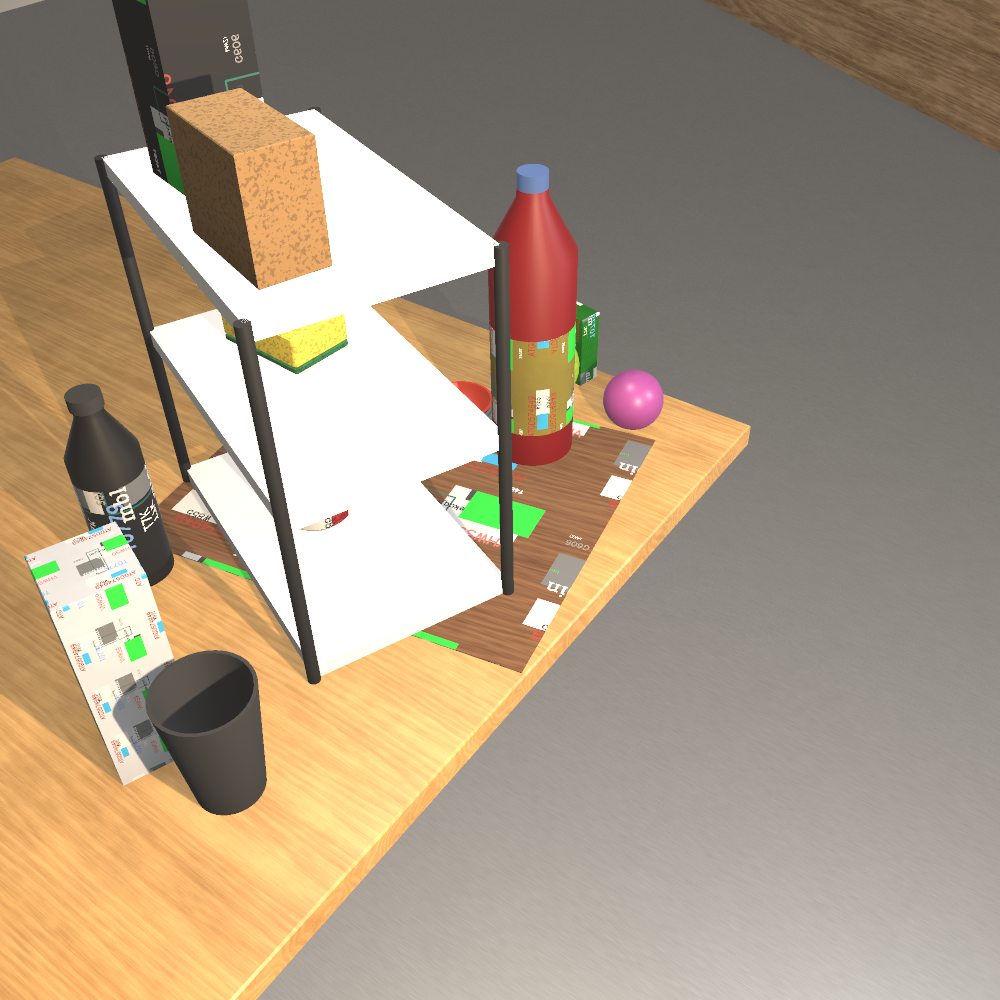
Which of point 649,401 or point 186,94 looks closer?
point 186,94

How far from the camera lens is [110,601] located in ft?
2.38

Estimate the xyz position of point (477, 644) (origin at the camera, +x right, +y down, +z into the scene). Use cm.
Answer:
(-2.0, 12.9, 93.7)

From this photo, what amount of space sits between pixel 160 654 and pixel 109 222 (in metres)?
1.05

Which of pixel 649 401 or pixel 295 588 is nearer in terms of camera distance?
pixel 295 588

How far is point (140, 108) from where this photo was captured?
82.8 centimetres

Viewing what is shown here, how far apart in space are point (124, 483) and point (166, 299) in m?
0.57

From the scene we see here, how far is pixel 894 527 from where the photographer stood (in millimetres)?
2111

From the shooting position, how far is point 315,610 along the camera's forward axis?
951 millimetres

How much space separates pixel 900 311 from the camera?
2750 mm

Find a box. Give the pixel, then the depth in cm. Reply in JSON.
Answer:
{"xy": [108, 639], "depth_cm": 74.3}

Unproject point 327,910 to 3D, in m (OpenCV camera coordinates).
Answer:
(-0.126, 0.300, 0.767)

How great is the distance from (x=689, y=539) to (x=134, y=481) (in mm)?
1362

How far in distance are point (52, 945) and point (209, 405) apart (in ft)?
1.42

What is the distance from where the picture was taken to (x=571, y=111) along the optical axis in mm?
3884

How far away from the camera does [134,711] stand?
79.4 centimetres

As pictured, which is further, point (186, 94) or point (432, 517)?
point (432, 517)

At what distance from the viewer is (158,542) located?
38.80 inches
